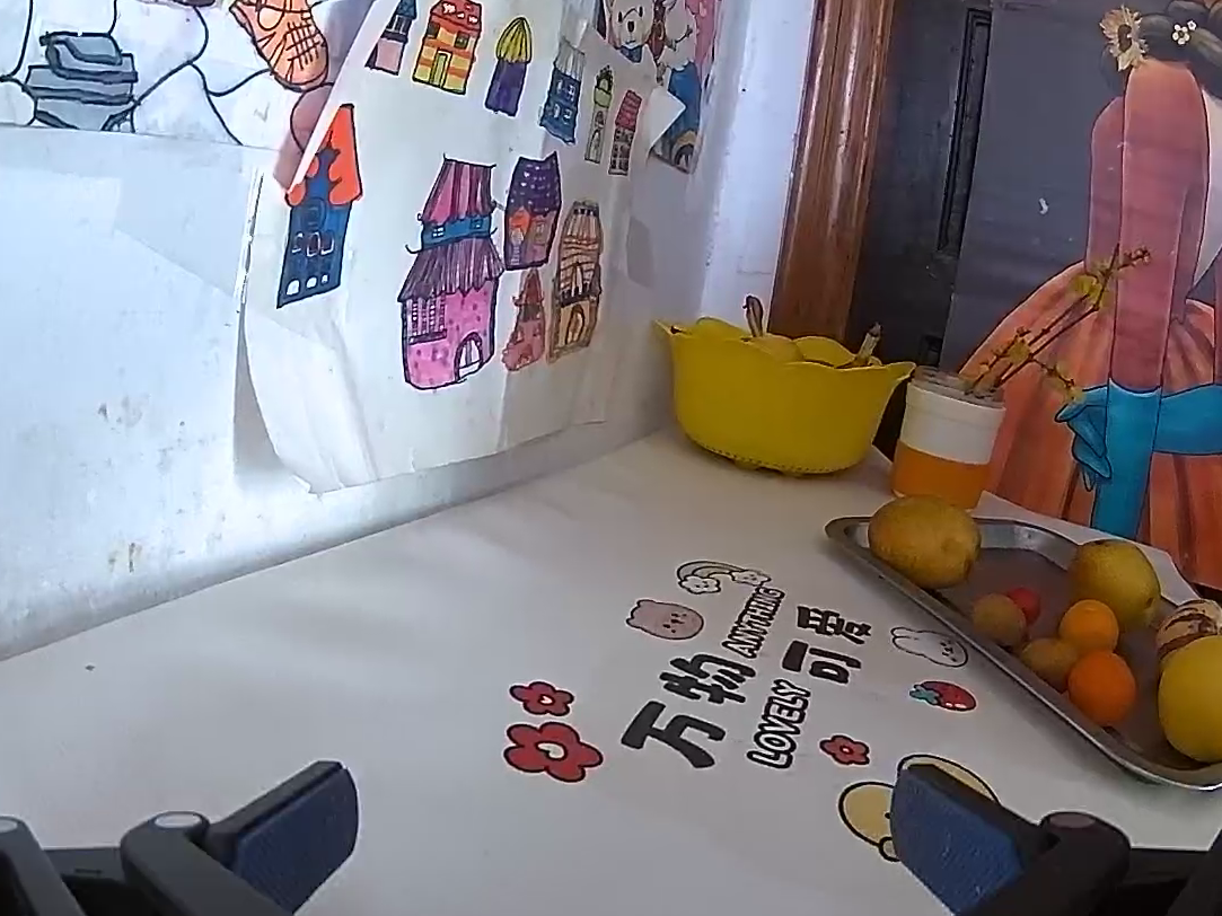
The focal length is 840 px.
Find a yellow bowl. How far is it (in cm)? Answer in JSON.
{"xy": [758, 408], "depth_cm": 61.4}
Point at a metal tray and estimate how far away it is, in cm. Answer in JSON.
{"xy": [1034, 556], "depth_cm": 54.5}
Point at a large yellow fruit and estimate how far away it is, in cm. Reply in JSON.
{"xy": [1215, 689], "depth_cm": 28.3}
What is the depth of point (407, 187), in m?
0.328
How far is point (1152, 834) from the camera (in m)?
0.251
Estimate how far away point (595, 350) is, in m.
0.565
